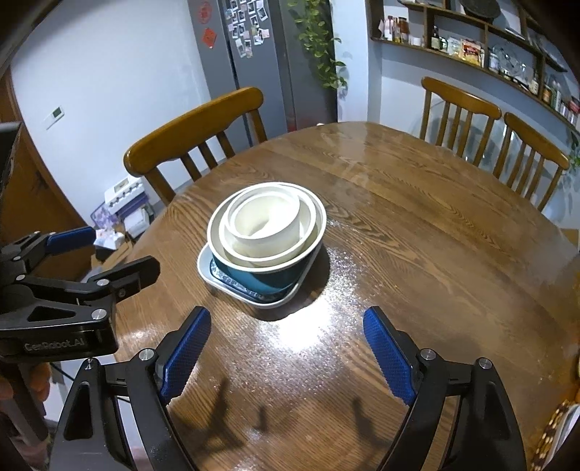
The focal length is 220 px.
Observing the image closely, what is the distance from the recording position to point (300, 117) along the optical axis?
3.890ft

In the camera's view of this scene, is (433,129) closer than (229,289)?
No

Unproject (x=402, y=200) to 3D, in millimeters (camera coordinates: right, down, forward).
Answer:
(202, -84, 353)

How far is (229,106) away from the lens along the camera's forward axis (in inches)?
20.71

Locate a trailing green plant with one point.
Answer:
[319, 39]

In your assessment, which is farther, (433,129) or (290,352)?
(433,129)

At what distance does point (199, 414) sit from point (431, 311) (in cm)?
30.6

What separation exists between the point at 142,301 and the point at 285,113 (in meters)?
1.188

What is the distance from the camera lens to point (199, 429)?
0.175 metres

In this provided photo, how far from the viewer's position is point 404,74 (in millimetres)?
902

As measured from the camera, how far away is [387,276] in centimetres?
27.1

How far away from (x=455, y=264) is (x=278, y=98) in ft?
3.898

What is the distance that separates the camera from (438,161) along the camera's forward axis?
428 millimetres

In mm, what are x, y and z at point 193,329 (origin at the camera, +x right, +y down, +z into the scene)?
(-43, 37, 91)

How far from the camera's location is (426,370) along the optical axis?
62 mm

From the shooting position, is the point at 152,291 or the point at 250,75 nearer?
the point at 152,291

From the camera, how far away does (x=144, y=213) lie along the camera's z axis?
133.4cm

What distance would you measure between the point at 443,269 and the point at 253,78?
134.6cm
